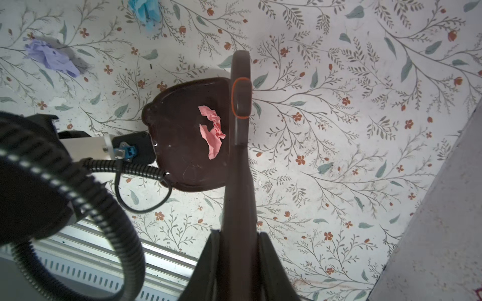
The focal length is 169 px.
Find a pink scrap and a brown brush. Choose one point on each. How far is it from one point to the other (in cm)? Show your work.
Pink scrap: at (213, 130), depth: about 26.6 cm
Brown brush: at (240, 169), depth: about 12.4 cm
Difference in the image plane: about 5.8 cm
Depth difference = 26.6 - 12.4 = 14.2 cm
Distance = sqrt(difference in the image plane^2 + depth difference^2) = sqrt(5.8^2 + 14.2^2) = 15.3 cm
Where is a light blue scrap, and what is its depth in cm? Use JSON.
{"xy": [146, 10], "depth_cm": 26.6}
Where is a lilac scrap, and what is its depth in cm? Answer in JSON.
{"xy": [52, 57], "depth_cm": 27.0}
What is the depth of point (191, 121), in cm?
26.4
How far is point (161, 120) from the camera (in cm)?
25.7
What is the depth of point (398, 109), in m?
0.307
